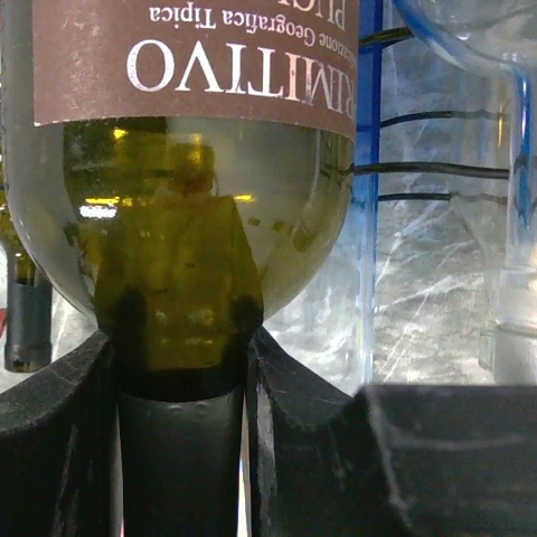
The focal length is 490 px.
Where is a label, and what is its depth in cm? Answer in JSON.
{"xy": [205, 58], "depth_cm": 7.1}
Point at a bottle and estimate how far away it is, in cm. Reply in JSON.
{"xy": [178, 105], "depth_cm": 7.1}
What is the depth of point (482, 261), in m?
0.243
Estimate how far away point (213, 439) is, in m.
0.098
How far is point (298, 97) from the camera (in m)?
0.077
